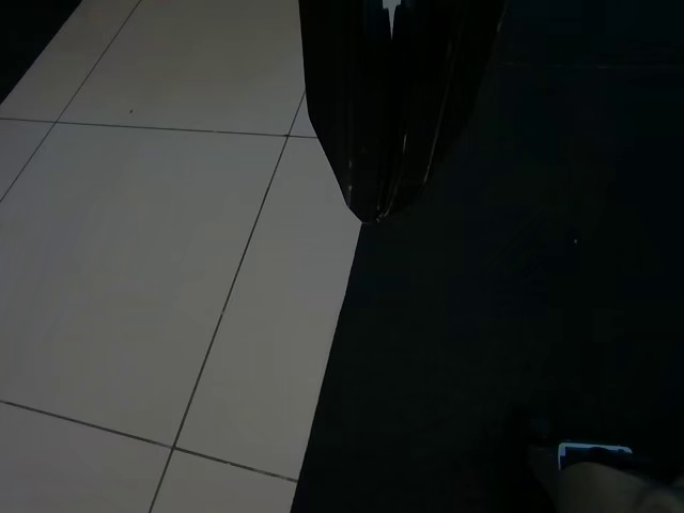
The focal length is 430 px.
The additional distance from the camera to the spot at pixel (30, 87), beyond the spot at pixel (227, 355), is 0.36 m.
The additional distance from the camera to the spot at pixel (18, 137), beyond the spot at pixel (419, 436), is 0.39 m.
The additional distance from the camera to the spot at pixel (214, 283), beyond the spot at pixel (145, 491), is 0.14 m.
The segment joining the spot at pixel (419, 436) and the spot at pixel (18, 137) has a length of 1.03 m.
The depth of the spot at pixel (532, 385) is 0.54 m.
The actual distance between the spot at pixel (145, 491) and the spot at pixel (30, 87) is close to 0.96 m.
